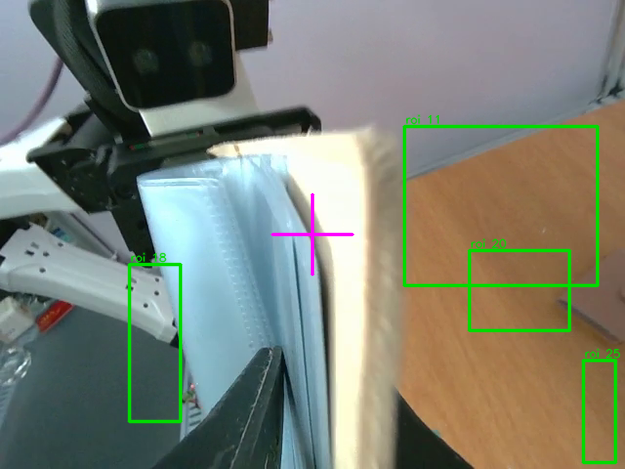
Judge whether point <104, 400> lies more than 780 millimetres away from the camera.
no
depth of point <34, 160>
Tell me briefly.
Depth: 255 millimetres.
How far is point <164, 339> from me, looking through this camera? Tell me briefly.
Depth: 441 millimetres.
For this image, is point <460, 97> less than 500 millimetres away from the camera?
no
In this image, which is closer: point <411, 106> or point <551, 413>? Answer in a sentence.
Pretty sure it's point <551, 413>.
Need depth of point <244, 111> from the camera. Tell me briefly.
Close to 179 millimetres.
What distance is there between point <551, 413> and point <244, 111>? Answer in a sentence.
They're about 431 millimetres apart.
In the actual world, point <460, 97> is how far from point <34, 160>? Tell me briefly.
About 645 millimetres.
